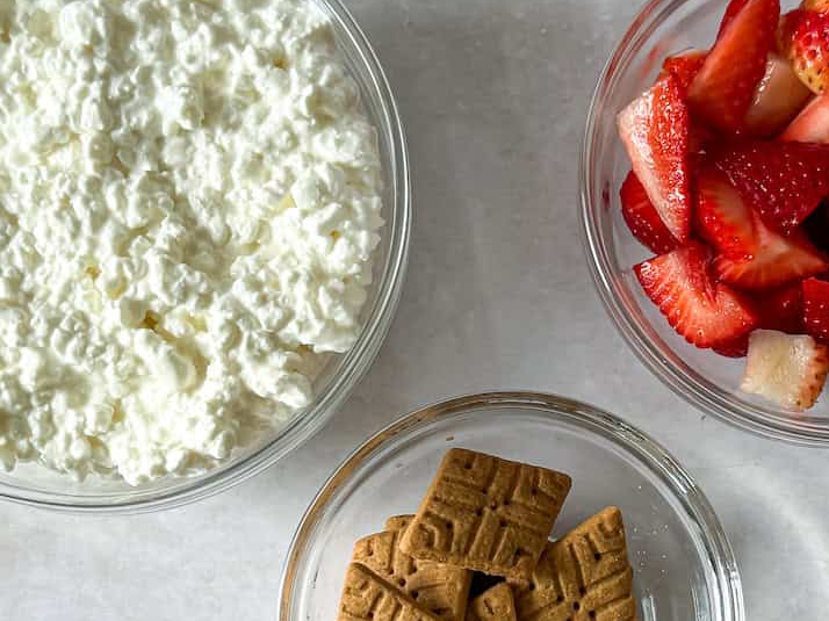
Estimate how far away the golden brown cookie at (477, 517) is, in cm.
40.8
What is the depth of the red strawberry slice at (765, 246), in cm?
39.8
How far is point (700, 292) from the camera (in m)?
0.401
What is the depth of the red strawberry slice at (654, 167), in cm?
39.4
